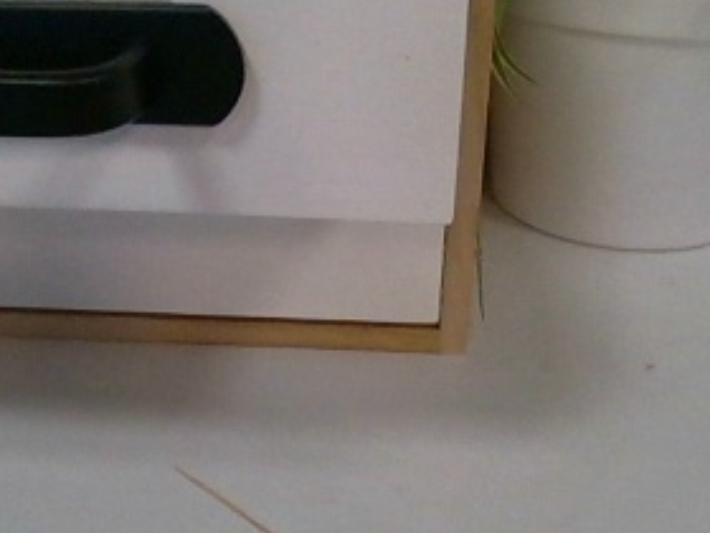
1. between the surface at (117, 133) and the surface at (120, 480) which is further from camera
The surface at (120, 480).
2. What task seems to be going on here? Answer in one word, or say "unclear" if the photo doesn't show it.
Unclear
3. What's the camera's distance to the surface at (270, 194)?
~0.274 m.
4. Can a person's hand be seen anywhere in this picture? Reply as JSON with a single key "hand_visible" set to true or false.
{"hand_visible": false}
5. Where along the depth axis is the thin splinter seen at (232, 506), counting from the camera?
~0.344 m.
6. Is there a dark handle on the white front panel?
Yes, there is.
